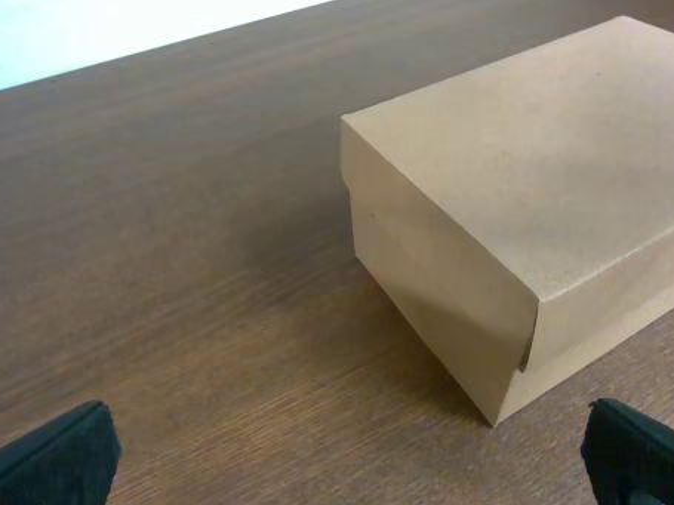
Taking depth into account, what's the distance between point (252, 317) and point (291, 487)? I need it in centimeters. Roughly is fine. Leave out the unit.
10
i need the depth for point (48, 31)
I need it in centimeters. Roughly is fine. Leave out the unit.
52
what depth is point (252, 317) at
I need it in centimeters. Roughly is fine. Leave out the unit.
28
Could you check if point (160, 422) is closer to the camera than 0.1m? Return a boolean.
false
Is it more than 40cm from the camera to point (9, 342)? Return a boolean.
false
